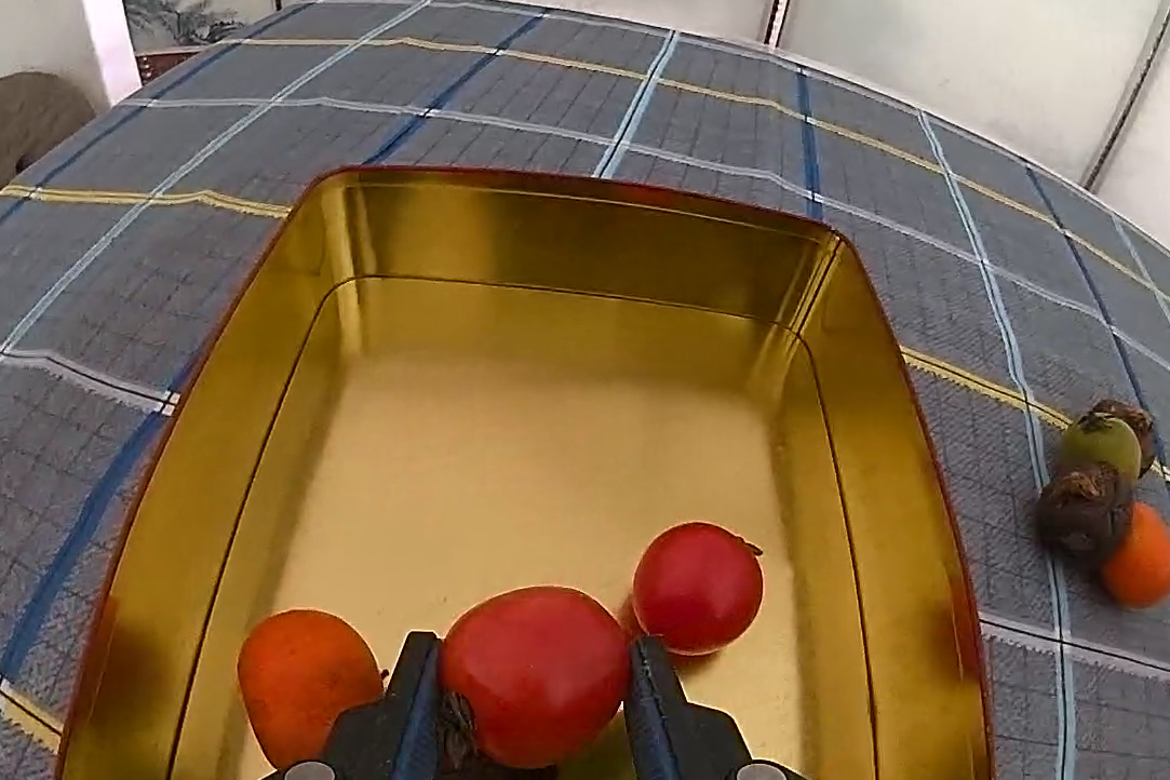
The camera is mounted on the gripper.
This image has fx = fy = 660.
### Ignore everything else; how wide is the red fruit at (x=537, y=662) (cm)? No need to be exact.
That'd be about 3 centimetres.

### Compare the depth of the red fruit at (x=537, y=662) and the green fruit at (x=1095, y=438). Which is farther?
The farther one is the green fruit.

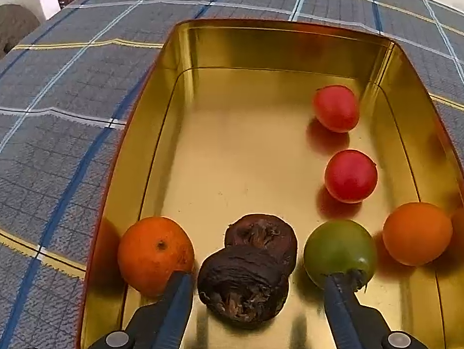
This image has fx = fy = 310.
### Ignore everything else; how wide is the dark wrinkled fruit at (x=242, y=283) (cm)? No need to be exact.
That'd be about 4 centimetres.

